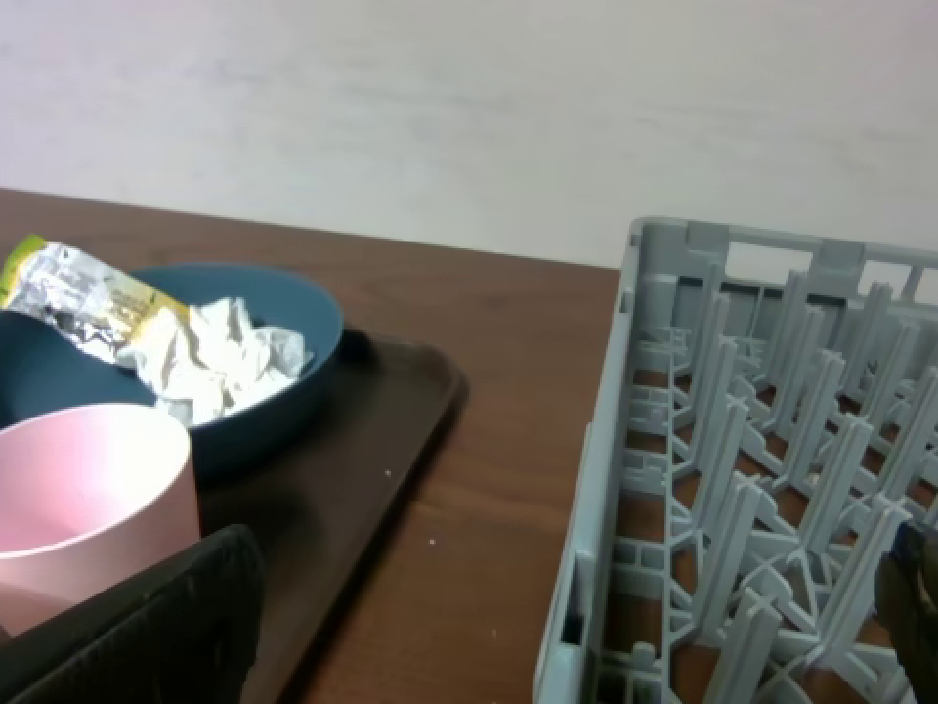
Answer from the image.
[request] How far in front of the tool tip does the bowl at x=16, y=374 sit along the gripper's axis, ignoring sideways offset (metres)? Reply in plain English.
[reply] Counting only the direction the gripper points, the bowl at x=16, y=374 is ahead of the jaw tips by 0.244 metres.
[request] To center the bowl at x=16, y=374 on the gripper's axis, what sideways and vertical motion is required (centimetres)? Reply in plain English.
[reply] The in-plane displacement from the gripper axis to the bowl at x=16, y=374 amounts to 31.1 centimetres left and 9.0 centimetres down.
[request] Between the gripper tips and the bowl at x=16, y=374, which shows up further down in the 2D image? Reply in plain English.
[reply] In the 2D image, the gripper tips appear further down.
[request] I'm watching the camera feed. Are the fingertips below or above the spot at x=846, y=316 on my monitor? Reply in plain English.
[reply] In the picture, the fingertips are below the spot at x=846, y=316.
